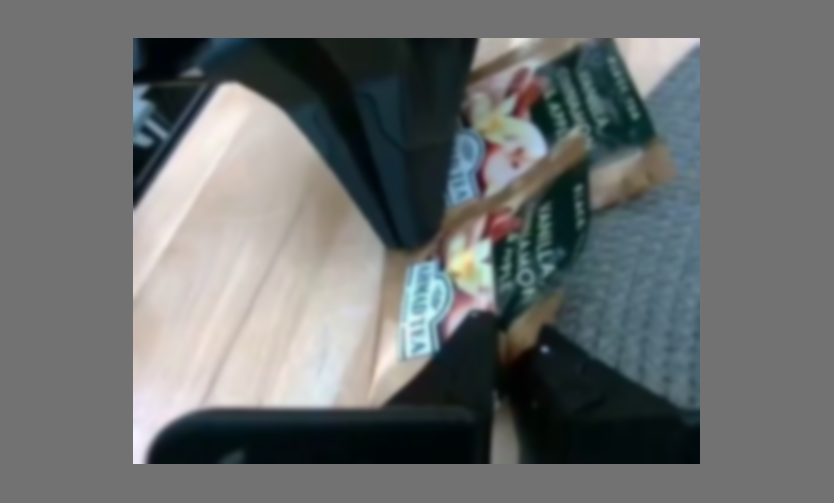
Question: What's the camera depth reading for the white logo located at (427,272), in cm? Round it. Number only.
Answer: 13

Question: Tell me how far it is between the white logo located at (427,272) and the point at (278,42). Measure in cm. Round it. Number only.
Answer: 7

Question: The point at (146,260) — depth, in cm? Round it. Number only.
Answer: 20

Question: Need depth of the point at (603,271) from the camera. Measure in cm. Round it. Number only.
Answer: 11

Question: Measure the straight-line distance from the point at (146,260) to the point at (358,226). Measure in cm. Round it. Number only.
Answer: 11

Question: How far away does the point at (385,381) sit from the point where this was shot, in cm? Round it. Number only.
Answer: 12

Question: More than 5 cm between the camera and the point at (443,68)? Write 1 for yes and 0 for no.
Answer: 1

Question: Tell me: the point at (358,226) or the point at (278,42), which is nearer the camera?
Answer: point at (278,42)

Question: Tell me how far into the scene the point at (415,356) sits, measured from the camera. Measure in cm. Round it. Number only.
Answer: 11

